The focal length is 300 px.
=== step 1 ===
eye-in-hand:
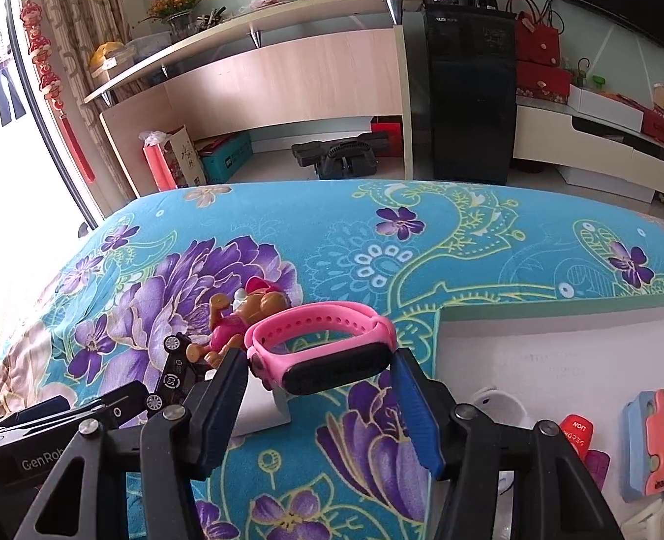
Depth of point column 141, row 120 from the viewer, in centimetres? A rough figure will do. 112 cm.
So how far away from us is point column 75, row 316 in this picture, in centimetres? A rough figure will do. Roughly 24 cm.
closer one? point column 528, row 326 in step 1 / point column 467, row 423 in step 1 Point column 467, row 423 in step 1 is the nearer one.
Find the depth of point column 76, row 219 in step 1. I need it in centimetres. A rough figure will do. It's about 120 cm away.
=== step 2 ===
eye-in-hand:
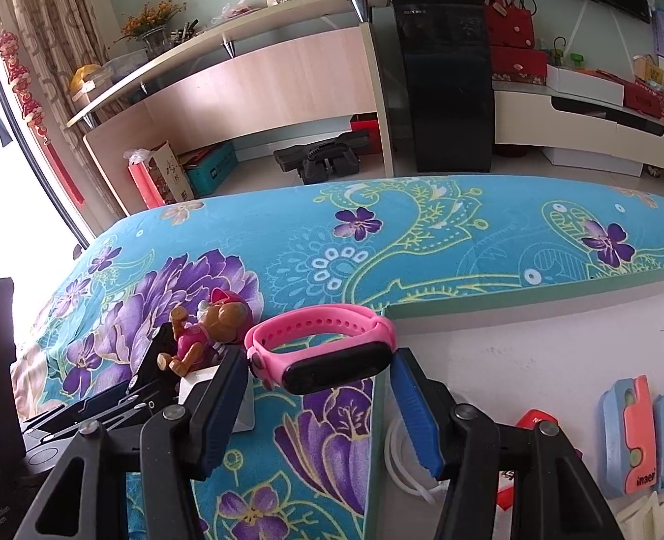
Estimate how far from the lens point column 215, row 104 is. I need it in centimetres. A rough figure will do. Somewhere near 123 cm.
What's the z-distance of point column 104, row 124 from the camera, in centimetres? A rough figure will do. I'd estimate 99 cm.
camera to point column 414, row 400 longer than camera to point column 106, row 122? No
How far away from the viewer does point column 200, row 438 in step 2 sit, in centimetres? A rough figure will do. The depth is 6 cm.
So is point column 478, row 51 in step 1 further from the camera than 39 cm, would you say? Yes
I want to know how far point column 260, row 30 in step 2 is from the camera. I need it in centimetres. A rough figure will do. It's 103 cm away.
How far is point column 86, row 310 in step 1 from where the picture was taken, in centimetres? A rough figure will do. Looks like 25 cm.
